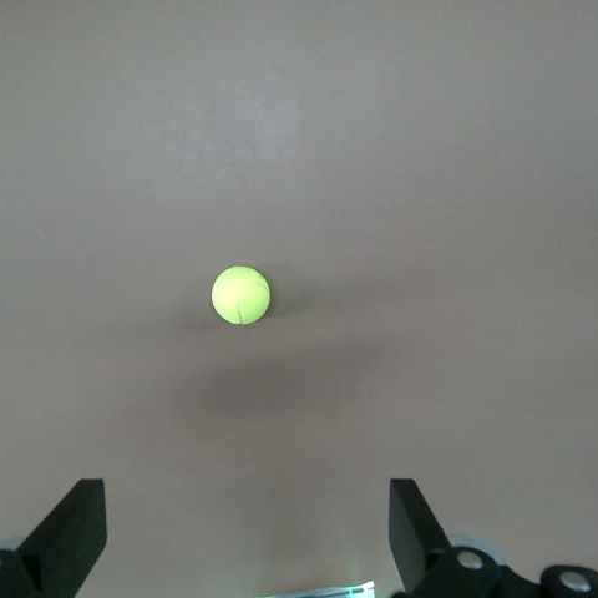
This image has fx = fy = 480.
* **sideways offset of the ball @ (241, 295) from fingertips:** 32 mm to the left
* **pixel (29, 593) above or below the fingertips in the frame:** Below
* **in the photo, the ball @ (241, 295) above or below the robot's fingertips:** Above
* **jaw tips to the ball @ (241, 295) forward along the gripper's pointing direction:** 370 mm
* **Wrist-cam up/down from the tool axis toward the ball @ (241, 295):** Up
